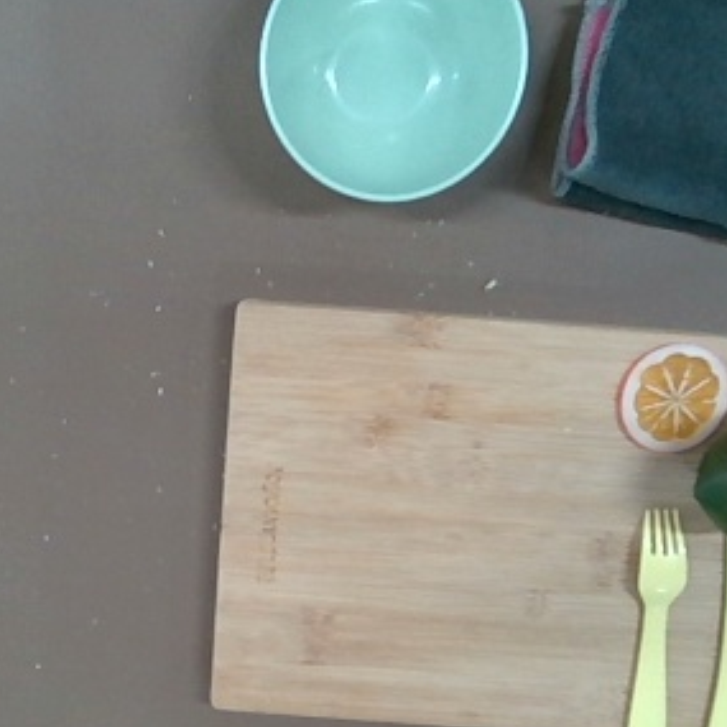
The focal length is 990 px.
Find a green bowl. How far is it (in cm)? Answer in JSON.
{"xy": [396, 44], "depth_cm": 47.3}
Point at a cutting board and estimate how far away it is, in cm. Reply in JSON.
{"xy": [437, 483], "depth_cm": 53.5}
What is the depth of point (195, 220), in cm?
51.3
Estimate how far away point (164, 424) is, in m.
0.55
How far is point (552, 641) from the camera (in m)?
0.56
